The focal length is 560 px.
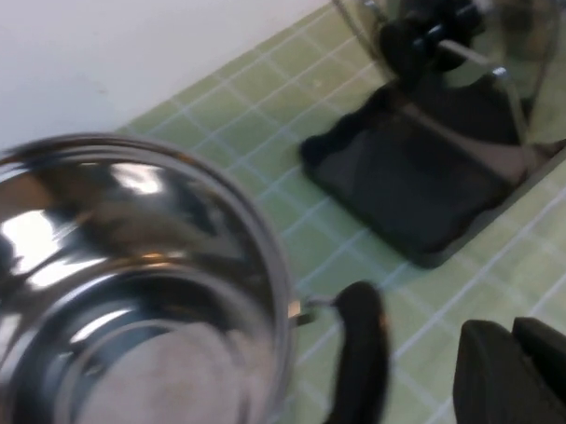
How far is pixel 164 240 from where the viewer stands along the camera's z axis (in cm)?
40.0

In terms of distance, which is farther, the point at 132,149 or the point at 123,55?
the point at 123,55

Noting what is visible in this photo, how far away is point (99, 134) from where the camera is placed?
0.334 m

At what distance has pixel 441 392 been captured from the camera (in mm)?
366

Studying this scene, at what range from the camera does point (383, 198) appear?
1.524ft

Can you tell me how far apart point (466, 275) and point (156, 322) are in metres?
0.230

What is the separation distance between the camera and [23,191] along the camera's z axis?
0.349 meters

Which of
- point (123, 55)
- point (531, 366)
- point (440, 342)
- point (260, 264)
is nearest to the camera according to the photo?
point (531, 366)

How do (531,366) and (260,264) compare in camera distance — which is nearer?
(531,366)

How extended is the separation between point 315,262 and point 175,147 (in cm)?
16.0

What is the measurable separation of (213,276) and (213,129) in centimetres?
17.8

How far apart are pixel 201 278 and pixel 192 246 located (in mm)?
31

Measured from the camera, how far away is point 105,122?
1.663 feet

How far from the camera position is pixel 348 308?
233mm

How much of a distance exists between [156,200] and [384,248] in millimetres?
180

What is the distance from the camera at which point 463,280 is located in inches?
16.29

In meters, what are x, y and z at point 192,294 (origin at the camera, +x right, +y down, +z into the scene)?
(-0.067, 0.061, 0.414)

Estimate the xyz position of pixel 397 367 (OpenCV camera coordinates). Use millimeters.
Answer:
(77, 105, 379)

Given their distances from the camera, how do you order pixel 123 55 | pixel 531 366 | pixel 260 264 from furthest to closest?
pixel 123 55 → pixel 260 264 → pixel 531 366

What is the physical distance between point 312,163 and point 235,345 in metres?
0.181

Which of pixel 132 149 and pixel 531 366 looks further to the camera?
pixel 132 149

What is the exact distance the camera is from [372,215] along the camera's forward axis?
1.494 feet

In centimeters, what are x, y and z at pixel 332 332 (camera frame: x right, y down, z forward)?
(3.5, 8.6, 40.0)
